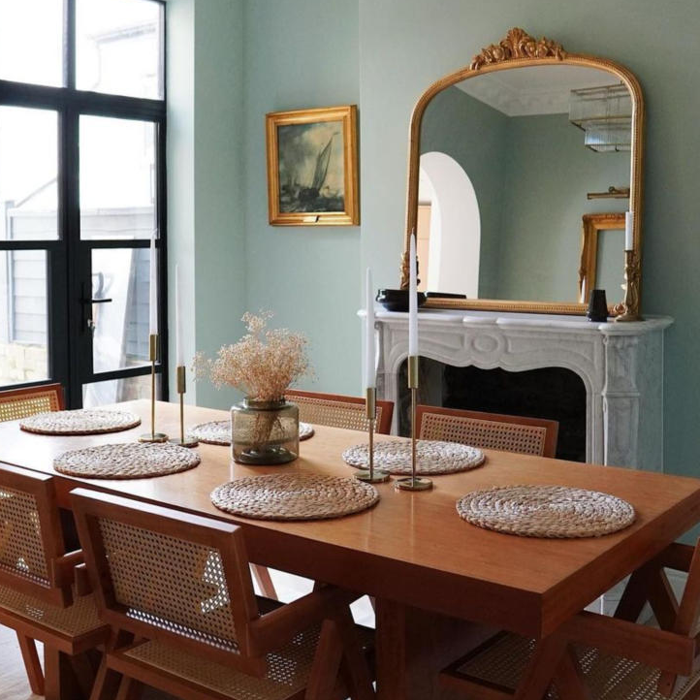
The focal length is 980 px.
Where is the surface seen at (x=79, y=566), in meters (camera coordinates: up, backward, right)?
(-0.51, -2.26, -0.63)

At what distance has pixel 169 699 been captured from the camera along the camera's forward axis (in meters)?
2.99

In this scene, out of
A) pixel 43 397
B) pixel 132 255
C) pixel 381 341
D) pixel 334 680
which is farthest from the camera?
pixel 132 255

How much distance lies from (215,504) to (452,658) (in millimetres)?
684

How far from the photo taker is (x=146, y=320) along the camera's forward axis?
5.30 meters

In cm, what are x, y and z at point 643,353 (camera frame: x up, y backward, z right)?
(-1, -375, 112)

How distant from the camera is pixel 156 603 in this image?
2012mm

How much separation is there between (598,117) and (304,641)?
8.45 feet

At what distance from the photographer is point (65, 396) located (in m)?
4.93

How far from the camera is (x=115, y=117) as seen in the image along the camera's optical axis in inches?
201

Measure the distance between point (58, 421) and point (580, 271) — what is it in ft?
6.98

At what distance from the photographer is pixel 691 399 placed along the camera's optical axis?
384 centimetres

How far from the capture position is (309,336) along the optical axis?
537cm

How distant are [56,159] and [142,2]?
41.0 inches

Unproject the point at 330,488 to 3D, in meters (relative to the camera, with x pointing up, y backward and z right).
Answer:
(-0.34, -2.41, -0.05)

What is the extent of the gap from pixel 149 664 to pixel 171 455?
2.47 feet

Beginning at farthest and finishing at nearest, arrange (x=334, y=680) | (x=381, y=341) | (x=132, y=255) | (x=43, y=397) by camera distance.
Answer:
(x=132, y=255) → (x=381, y=341) → (x=43, y=397) → (x=334, y=680)

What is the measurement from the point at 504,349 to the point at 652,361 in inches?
22.7

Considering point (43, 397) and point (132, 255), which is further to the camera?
point (132, 255)

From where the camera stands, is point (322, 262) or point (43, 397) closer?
point (43, 397)

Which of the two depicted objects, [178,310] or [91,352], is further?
[91,352]

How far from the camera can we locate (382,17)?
452 centimetres

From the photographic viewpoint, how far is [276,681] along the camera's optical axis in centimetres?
204
